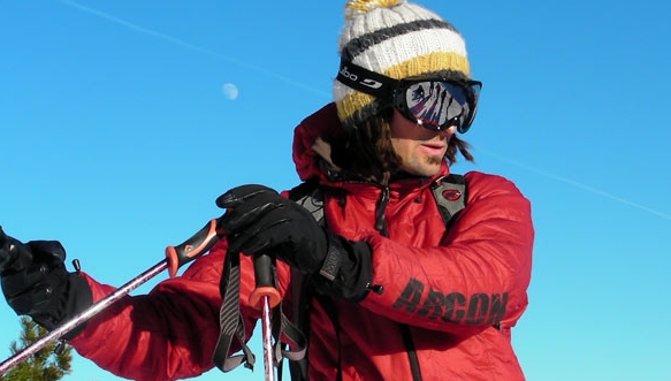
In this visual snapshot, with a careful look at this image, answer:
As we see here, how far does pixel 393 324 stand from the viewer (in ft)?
10.9

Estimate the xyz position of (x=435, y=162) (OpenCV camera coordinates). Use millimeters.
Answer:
(434, -120, 3813)

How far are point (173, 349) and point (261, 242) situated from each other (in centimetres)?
128

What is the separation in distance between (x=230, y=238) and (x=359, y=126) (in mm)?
1365

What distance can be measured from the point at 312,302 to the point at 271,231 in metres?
0.90

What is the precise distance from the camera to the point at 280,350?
2907 millimetres

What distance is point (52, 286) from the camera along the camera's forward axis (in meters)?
3.30

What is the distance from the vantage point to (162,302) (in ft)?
12.5

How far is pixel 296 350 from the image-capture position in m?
3.27

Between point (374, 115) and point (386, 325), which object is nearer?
point (386, 325)

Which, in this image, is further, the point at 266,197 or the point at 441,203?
the point at 441,203

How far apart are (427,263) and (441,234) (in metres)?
0.56

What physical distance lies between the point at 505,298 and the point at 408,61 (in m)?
1.29

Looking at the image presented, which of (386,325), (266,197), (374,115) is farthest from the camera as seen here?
(374,115)

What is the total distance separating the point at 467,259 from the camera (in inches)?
123

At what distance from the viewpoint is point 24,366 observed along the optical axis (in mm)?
10616

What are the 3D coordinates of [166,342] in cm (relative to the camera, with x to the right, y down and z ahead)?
(-73, 66, 376)

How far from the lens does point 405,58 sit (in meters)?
4.00

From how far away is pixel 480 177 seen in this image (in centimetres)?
379

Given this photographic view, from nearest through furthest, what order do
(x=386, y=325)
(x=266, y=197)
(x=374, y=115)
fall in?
(x=266, y=197), (x=386, y=325), (x=374, y=115)

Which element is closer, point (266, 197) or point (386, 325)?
point (266, 197)

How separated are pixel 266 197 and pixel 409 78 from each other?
4.57ft

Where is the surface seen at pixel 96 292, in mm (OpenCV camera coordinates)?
(-967, 414, 3492)
